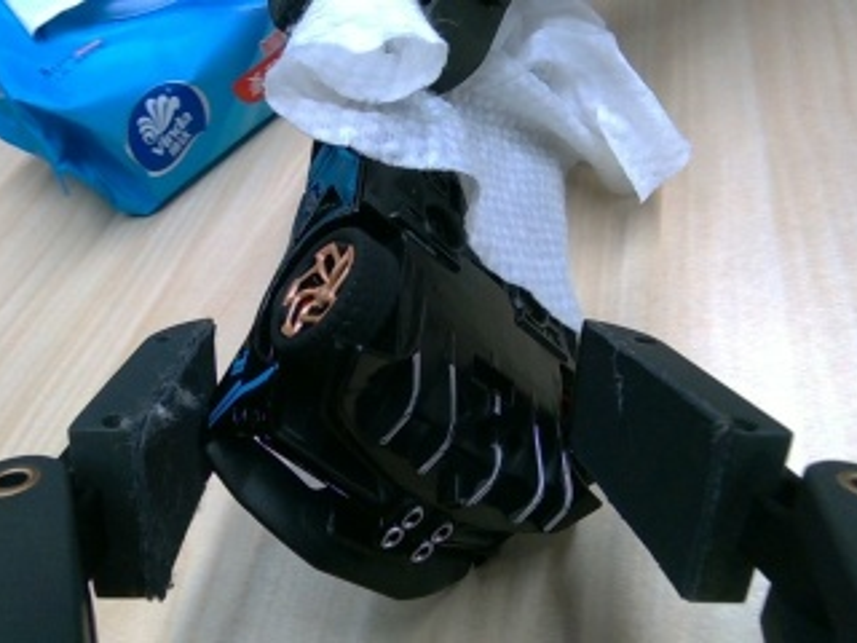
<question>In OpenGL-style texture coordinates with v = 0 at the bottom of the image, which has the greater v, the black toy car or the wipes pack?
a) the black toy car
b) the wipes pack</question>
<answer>b</answer>
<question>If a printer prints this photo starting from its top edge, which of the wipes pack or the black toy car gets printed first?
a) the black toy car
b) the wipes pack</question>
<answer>b</answer>
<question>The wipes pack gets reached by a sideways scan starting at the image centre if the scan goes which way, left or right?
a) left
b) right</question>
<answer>a</answer>
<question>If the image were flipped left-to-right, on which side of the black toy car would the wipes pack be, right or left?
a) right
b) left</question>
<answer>a</answer>
